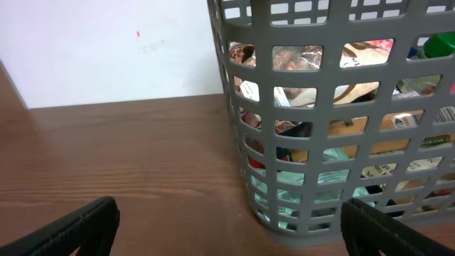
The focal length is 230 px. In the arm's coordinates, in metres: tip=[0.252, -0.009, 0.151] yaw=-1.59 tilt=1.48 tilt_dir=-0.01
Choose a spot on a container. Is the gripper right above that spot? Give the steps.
Container: pixel (264, 141)
Going straight down, the gripper lands: below the picture
Offset right in the picture ≈ 0.024 m
Offset up in the picture ≈ 0.067 m
Picture right, in the arm's axes = (cos(yaw), sin(yaw)) = (cos(-1.59), sin(-1.59)) = (-0.019, -1.000)
Picture up, in the arm's axes = (-sin(yaw), cos(yaw)) = (1.000, -0.019)
Move = offset right × picture right + offset up × picture up = 0.024 × (-0.019, -1.000) + 0.067 × (1.000, -0.019) = (0.067, -0.025) m
Goal = tip + move = (0.252, -0.009) + (0.067, -0.025) = (0.319, -0.034) m
Length of the move = √(0.067² + (-0.025)²) = 0.072 m
Lined up (within 0.02 m)? 0.072 ≥ 0.02, so no
